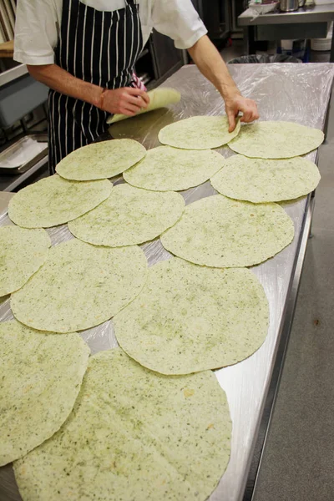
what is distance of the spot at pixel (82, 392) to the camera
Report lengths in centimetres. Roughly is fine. 85 centimetres
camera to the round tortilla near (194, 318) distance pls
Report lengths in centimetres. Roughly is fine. 92 centimetres
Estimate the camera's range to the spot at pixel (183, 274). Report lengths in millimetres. 1008 millimetres
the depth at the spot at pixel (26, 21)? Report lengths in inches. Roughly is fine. 52 inches
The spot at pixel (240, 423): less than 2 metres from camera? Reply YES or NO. YES
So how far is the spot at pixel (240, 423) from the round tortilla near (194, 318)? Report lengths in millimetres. 213 millimetres
